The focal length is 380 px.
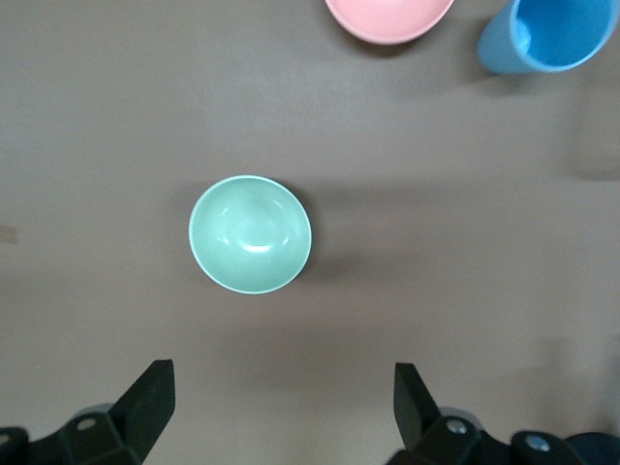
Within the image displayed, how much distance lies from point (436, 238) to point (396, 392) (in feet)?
1.133

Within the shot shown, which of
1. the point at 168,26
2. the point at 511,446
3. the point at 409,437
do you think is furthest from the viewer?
the point at 168,26

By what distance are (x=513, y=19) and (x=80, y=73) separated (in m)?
0.446

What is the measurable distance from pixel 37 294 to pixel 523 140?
0.643 metres

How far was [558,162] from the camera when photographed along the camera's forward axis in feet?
1.419

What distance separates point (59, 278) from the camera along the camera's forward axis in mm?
490

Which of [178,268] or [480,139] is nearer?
[480,139]

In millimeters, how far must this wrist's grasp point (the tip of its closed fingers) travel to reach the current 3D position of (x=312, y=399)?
403

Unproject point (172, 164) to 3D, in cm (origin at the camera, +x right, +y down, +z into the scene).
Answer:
(-16.7, -8.4, 44.8)

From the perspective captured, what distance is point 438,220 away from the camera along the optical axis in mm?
455

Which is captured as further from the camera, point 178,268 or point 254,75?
point 178,268

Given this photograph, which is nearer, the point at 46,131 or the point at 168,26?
the point at 168,26

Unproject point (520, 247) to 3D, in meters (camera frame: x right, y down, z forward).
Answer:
(0.257, 0.017, 0.460)

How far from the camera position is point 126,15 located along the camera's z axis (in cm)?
40.6

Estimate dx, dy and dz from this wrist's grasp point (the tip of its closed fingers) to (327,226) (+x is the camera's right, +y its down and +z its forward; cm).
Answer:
(3.0, -6.9, 29.9)

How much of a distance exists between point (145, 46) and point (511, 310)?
21.44 inches

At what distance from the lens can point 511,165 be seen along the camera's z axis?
43.5 centimetres

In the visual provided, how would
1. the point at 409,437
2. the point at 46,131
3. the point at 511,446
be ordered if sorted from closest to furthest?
the point at 511,446, the point at 409,437, the point at 46,131

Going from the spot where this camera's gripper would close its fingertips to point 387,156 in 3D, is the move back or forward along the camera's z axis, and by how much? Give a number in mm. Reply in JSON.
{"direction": "forward", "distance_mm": 274}

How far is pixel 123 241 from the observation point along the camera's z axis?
0.475 m

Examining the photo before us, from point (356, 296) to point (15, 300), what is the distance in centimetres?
45.8

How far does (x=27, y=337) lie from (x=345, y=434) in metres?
0.468

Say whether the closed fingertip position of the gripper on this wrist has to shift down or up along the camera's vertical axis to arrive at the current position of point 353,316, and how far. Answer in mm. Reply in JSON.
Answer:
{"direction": "down", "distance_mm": 48}

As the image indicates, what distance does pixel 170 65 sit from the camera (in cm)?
41.8

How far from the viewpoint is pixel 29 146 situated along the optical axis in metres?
0.446

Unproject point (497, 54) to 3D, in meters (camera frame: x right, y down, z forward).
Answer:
(0.179, -0.174, 0.359)

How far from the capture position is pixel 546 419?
0.525 m
